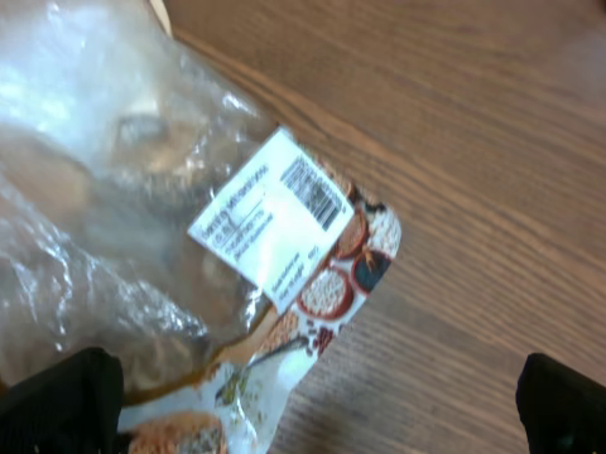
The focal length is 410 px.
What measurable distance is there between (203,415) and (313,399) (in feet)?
0.160

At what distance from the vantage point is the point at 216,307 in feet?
0.372

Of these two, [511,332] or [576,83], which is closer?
[511,332]

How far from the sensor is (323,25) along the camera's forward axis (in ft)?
0.701

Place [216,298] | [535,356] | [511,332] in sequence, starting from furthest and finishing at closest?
1. [511,332]
2. [216,298]
3. [535,356]

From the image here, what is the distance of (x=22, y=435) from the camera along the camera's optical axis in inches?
2.72

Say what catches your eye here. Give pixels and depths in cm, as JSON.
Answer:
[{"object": "white barcode label", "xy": [277, 208], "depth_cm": 12.9}]

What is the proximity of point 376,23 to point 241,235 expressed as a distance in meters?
0.169

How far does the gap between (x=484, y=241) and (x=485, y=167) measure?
4.4 cm

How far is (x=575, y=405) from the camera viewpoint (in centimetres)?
7.5

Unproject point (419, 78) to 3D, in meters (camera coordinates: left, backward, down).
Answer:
(-0.064, -0.222, -0.081)

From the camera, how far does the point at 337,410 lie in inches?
5.59

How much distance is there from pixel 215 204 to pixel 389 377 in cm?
9.1

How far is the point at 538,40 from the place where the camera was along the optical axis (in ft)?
0.907

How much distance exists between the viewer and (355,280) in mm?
148

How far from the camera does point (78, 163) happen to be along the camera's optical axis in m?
0.128

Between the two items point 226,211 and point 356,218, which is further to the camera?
point 356,218

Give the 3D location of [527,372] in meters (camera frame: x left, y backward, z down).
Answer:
(-0.052, -0.092, 0.034)
